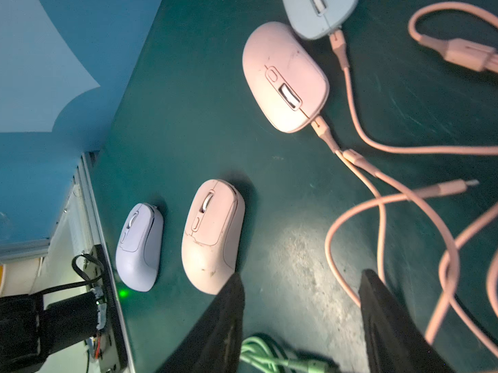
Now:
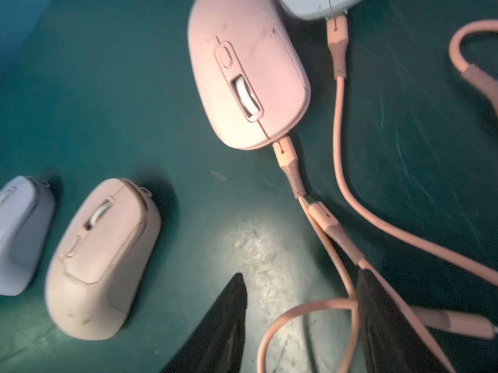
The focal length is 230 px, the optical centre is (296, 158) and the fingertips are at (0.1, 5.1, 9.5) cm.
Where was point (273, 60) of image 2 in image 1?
[301, 69]
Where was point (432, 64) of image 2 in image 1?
[402, 42]
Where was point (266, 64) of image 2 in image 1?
[298, 73]
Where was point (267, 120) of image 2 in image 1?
[305, 107]
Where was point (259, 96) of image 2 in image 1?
[298, 93]
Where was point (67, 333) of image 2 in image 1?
[200, 288]
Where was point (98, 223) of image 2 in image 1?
[208, 207]
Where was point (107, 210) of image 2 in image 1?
[211, 198]
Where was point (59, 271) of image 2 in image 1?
[191, 242]
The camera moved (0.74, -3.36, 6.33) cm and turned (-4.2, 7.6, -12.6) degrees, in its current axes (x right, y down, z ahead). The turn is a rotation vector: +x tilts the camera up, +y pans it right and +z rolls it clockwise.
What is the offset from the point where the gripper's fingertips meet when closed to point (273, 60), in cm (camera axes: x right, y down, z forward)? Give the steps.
Same point in image 1: (301, 69)
Lens distortion: small
Corrected for the turn = (301, 69) rotated by (4.2, -7.6, 12.6) degrees = (292, 49)
Disparity in x = 292 - 273 = 19 px
Pixels from centre = 292 - 296 = -4 px
Depth = (focal length * move right - pixels from centre * move ahead) / disparity = (230 * 0.74 - (-4) * 6.33) / 19 = (170.2 - (-25.32)) / 19 = 195.52 / 19 = 10.3 cm
Right of the camera ≈ -1.1 cm
Down from the camera ≈ -4.1 cm
From the fingertips = (right, down, depth) - fingertips = (-1.1, -4.1, 10.3) - (0.1, 5.1, 9.5) = (-1.2, -9.2, 0.8) cm
Is that point where the fingertips would close? no
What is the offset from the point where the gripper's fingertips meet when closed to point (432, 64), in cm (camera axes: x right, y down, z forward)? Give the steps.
Same point in image 1: (402, 42)
Lens distortion: small, but non-square pixels can throw off triangulation
Depth ≈ 10.8 cm
Right of the camera ≈ 6.4 cm
Down from the camera ≈ -4.1 cm
From the fingertips = (right, down, depth) - fingertips = (6.4, -4.1, 10.8) - (0.1, 5.1, 9.5) = (6.3, -9.2, 1.3) cm
Is that point where the fingertips would close? no
